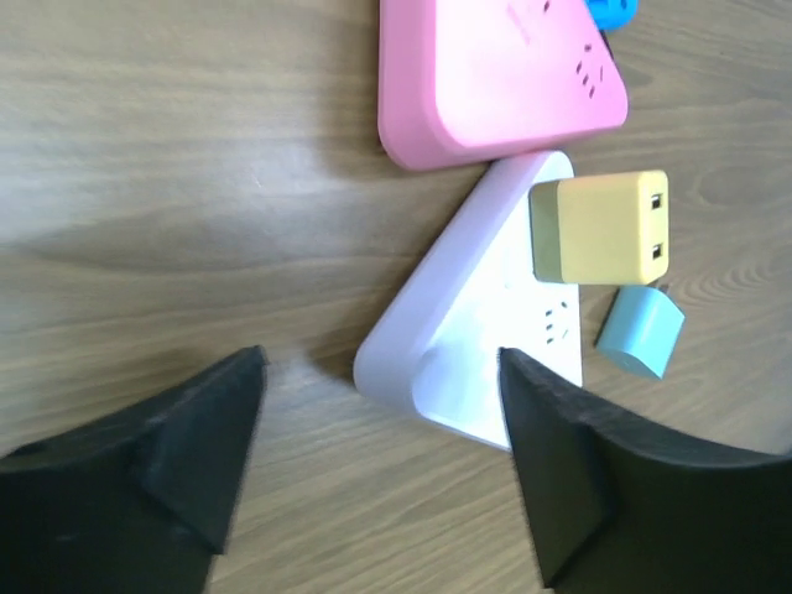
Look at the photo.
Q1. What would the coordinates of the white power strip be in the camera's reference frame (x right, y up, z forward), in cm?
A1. (2.7, 0.1, 17.8)

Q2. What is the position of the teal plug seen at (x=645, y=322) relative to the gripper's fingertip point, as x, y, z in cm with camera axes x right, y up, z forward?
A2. (14.4, 0.6, 12.2)

